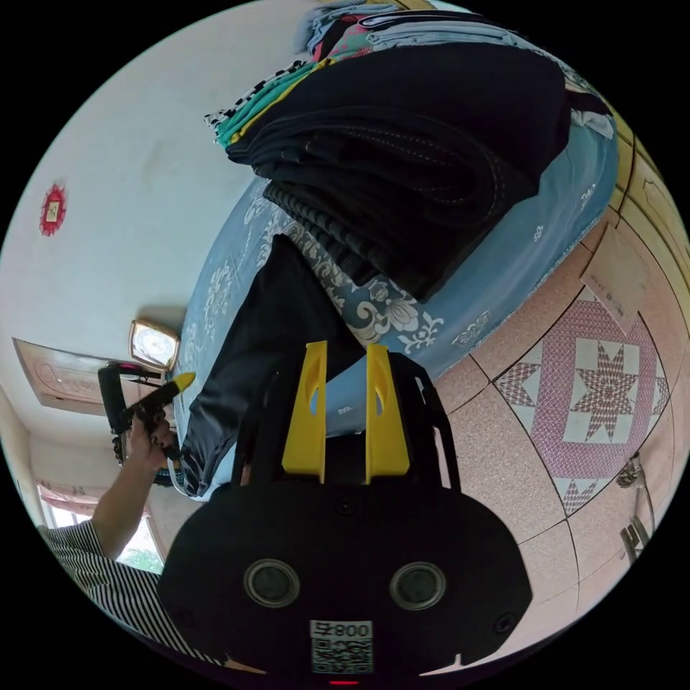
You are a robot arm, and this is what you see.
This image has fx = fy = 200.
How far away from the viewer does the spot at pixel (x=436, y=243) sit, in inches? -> About 7.5 in
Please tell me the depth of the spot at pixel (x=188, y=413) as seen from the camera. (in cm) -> About 106.0 cm
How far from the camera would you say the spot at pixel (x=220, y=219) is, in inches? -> About 43.6 in
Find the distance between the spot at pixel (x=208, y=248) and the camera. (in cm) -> About 122.0 cm
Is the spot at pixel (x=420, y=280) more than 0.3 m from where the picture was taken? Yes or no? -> No
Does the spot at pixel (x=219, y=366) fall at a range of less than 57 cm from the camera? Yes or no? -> No
